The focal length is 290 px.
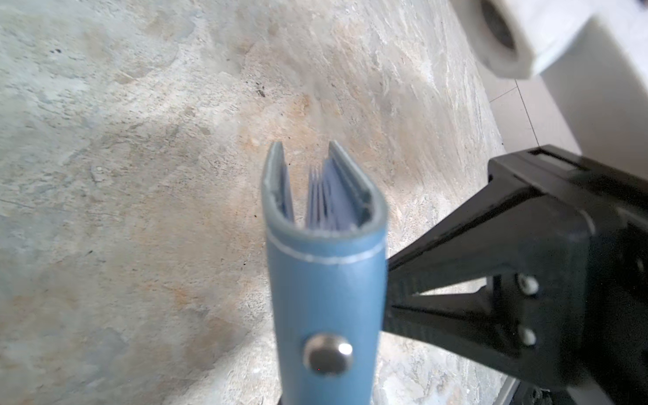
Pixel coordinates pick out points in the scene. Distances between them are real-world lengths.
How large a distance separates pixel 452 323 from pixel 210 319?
4.68 inches

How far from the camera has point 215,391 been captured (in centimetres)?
14.2

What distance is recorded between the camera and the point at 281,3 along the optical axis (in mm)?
276

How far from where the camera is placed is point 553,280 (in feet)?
0.292

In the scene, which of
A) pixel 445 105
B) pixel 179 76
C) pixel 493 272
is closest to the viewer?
pixel 493 272

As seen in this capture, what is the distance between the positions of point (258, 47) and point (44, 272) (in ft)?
0.641

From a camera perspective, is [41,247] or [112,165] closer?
[41,247]

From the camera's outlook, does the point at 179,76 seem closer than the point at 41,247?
No

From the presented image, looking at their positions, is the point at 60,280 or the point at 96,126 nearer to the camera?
the point at 60,280

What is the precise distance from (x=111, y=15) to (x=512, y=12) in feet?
0.646

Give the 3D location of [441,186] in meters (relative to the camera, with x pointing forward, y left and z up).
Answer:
(0.383, -0.151, 0.017)

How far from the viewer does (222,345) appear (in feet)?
0.496

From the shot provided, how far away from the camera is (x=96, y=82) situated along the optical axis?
154mm

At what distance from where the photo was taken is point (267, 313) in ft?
0.567

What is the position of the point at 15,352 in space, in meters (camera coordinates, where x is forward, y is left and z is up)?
(0.104, 0.115, -0.052)

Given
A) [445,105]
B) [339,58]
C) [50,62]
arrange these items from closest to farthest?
[50,62] < [339,58] < [445,105]

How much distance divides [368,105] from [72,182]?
0.864 ft

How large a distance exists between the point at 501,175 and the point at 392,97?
0.266 meters

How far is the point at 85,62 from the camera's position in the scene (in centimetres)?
15.4

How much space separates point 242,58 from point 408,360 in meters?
0.262

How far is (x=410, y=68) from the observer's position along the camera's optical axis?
1.393 feet

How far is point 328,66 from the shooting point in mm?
296

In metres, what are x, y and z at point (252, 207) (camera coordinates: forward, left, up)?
(0.189, 0.046, -0.004)
